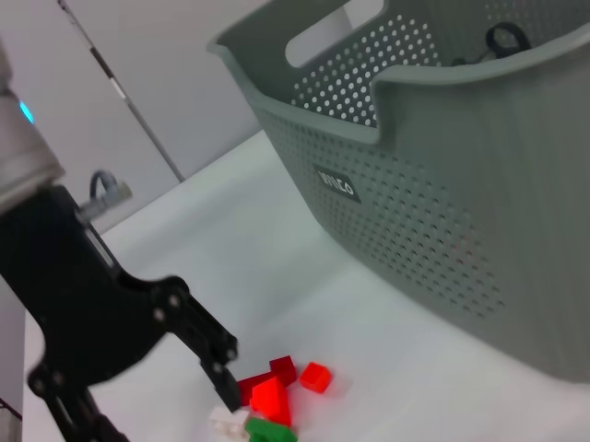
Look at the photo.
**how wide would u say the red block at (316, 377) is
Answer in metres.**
0.019m.

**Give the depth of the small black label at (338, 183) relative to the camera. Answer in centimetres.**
36.2cm.

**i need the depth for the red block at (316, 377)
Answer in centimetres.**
37.0cm.

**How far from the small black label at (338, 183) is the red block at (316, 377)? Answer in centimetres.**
12.9cm.

